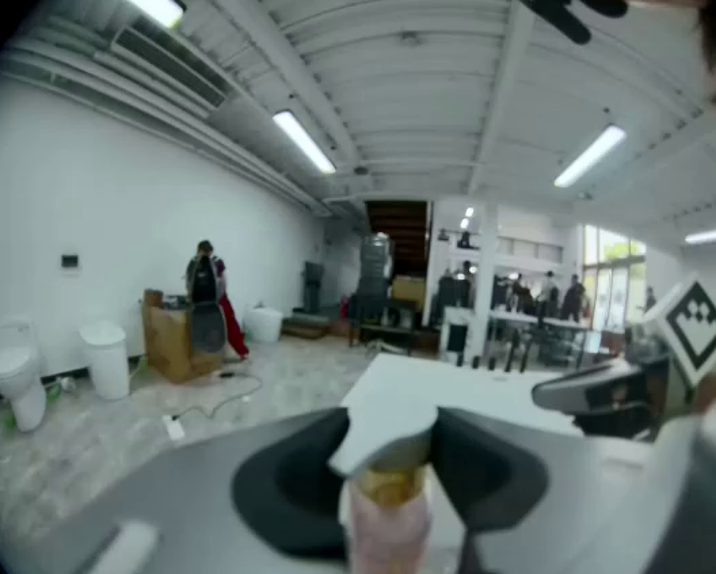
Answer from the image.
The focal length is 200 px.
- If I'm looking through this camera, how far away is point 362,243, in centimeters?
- 382.9cm from the camera.
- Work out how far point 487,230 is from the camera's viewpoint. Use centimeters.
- I'd estimate 284.4cm.
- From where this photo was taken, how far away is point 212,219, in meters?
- The depth is 2.401m.
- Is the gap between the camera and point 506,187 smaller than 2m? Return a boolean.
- False
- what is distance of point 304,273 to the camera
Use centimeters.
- Maybe 449.3cm.
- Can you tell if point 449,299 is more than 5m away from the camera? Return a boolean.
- False
